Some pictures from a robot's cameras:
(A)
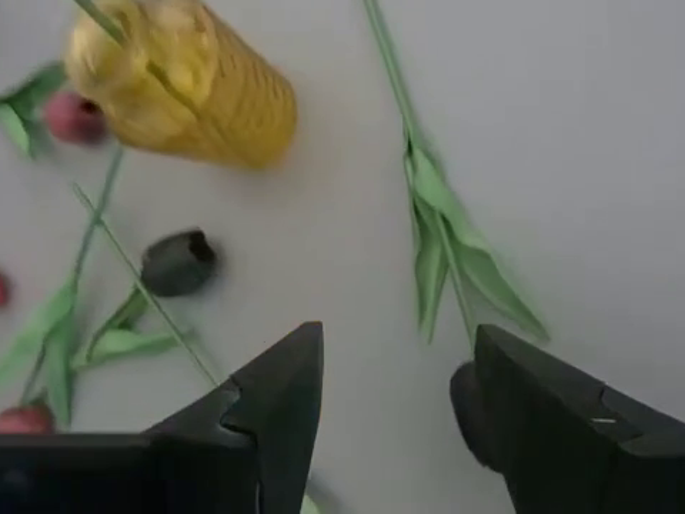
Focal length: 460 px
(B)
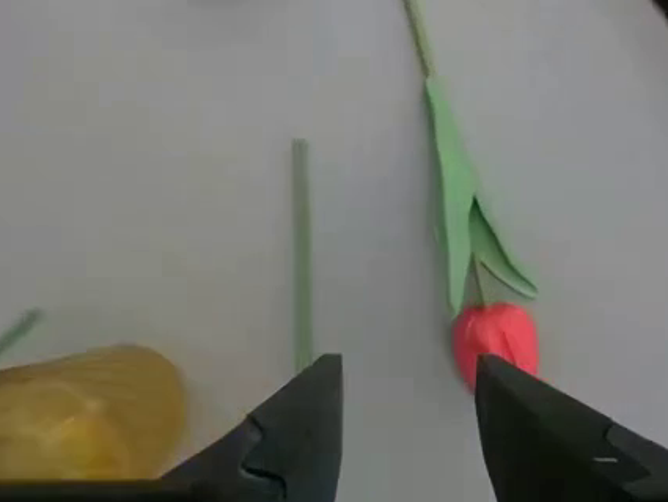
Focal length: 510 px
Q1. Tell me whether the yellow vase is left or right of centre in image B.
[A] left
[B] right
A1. A

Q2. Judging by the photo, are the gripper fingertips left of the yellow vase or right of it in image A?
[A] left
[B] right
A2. B

